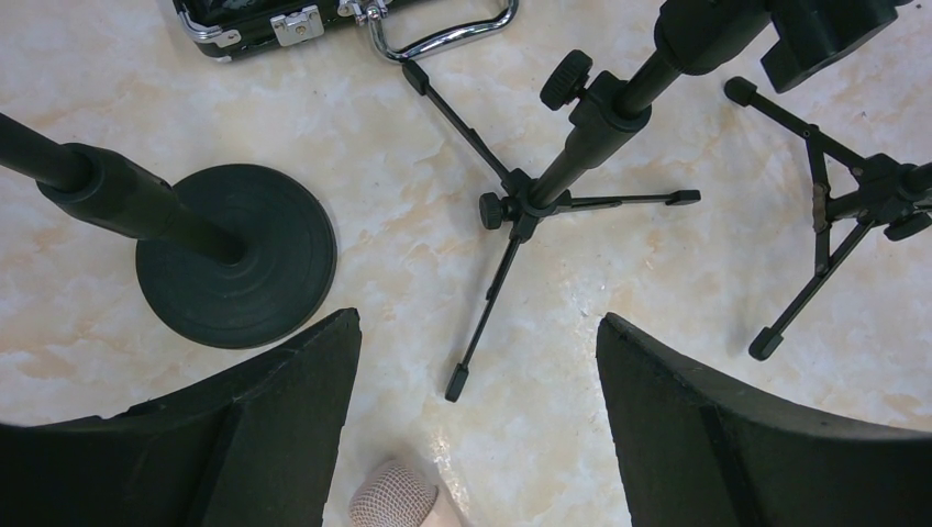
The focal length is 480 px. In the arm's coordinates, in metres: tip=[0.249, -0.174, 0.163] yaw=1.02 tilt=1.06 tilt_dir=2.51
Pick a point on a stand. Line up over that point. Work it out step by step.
Stand: pixel (888, 202)
Spot straight below the gripper: (440, 339)
Error right in the image ≈ 0.244 m
Error up in the image ≈ 0.075 m
Image right, in the arm's axes = (cos(yaw), sin(yaw)) = (cos(1.02), sin(1.02)) = (0.523, 0.852)
Image up, in the arm's axes = (-sin(yaw), cos(yaw)) = (-0.852, 0.523)
Move = error right × image right + error up × image up = 0.244 × (0.523, 0.852) + 0.075 × (-0.852, 0.523) = (0.064, 0.247) m
Target = tip + move = (0.249, -0.174) + (0.064, 0.247) = (0.313, 0.073) m
Distance to move = √(0.064² + 0.247²) = 0.255 m
Lined up to begin with (within 0.02 m)? 0.255 ≥ 0.02, so no
